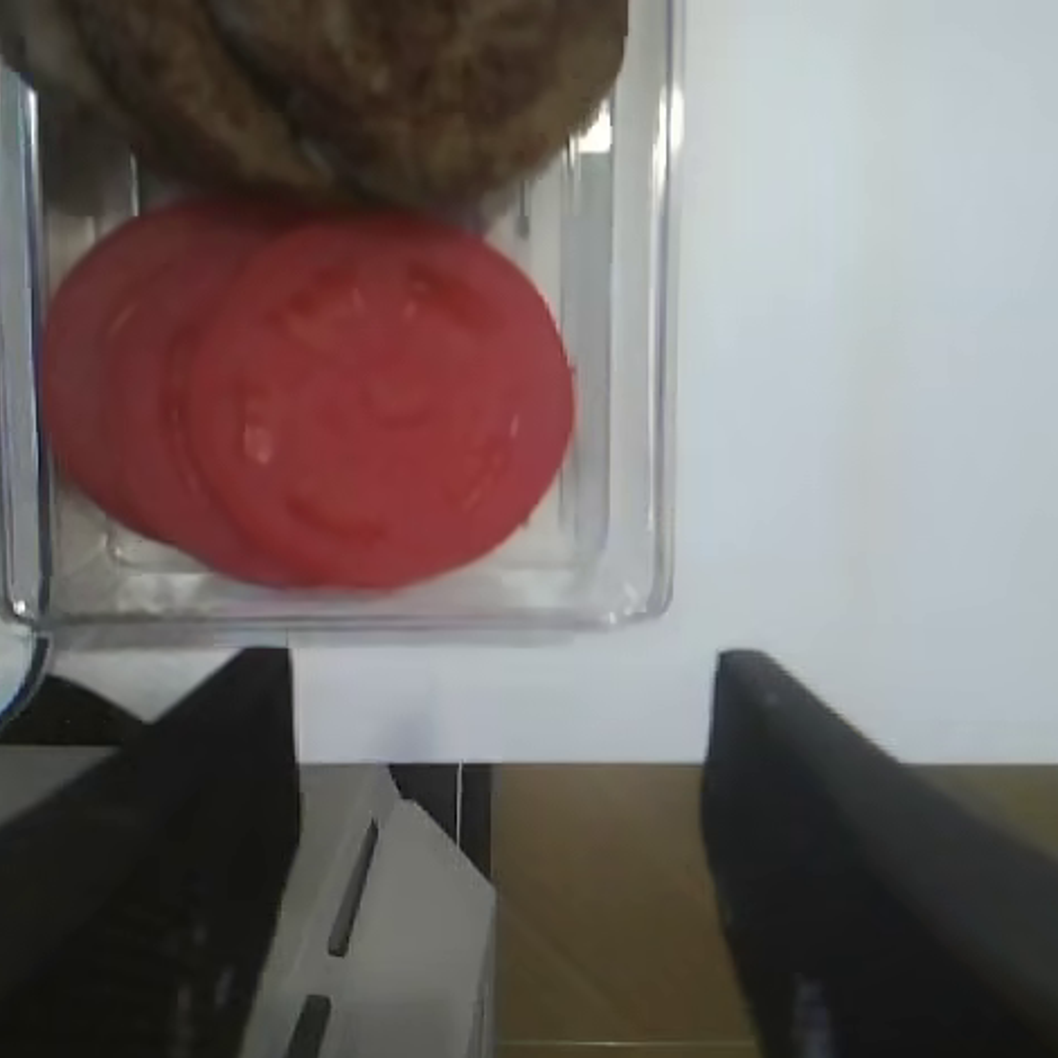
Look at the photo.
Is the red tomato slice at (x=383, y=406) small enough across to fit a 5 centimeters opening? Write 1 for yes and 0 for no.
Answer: 0
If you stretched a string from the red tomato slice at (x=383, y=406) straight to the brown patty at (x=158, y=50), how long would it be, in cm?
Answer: About 7.9 centimeters.
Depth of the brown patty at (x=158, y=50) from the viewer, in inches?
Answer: The camera is 7.6 inches from the brown patty at (x=158, y=50).
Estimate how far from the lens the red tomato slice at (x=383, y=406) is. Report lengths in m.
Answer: Roughly 0.233 meters from the viewpoint.
